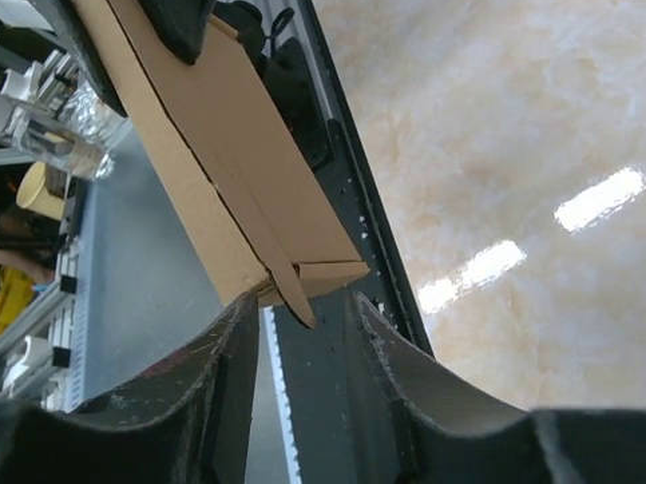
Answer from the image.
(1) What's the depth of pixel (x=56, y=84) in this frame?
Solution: ~1206 millimetres.
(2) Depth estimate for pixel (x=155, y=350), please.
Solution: ~588 millimetres.
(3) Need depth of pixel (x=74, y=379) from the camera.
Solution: ~702 millimetres.
